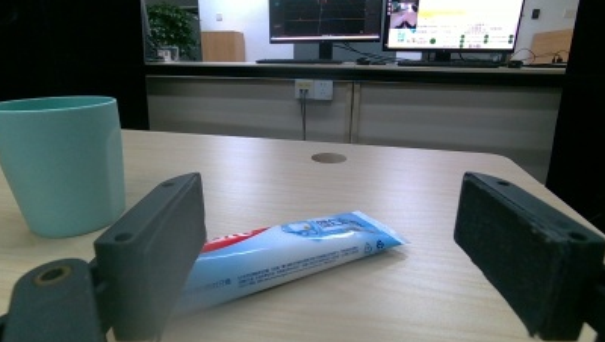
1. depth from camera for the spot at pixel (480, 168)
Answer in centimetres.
Around 42.3 centimetres.
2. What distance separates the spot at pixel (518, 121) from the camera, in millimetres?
Its depth is about 1365 millimetres.
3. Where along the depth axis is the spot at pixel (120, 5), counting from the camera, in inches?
Looks like 50.1 inches.
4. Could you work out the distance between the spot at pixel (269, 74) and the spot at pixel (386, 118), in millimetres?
580 millimetres
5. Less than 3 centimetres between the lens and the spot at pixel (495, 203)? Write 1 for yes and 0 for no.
0
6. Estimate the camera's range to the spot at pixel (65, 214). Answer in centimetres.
That's 24.9 centimetres.
